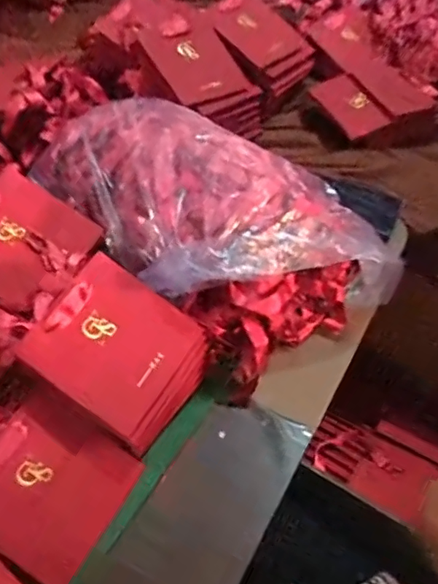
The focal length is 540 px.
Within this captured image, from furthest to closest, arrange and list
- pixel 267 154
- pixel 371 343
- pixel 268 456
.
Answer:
pixel 371 343 → pixel 267 154 → pixel 268 456

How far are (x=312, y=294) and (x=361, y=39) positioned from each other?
0.56m

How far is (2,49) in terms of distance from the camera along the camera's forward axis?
97.3cm

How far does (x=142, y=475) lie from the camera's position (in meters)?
0.55

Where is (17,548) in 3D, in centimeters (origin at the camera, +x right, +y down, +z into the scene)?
(-18.6, 23.6, 48.3)

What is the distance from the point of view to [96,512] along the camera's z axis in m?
0.53

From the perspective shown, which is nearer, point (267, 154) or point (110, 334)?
point (110, 334)

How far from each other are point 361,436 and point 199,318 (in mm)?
467

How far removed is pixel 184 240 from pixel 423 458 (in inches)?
23.23

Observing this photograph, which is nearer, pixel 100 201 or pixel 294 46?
pixel 100 201

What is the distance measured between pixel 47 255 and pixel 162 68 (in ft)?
1.21

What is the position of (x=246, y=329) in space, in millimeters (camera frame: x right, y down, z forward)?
(29, 40, 583)

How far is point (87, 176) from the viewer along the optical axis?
26.37 inches

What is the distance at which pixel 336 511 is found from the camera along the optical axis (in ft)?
2.09

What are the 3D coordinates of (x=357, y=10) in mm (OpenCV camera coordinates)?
(256, -524, 1050)

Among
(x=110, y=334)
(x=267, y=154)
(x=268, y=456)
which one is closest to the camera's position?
(x=110, y=334)

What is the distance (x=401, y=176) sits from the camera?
859 millimetres

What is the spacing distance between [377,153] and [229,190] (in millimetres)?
331

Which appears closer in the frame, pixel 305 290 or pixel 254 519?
pixel 254 519

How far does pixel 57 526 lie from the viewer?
0.51m

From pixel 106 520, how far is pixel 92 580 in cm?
5.4

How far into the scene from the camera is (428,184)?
87.2 cm

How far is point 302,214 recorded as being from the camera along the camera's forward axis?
2.004 feet
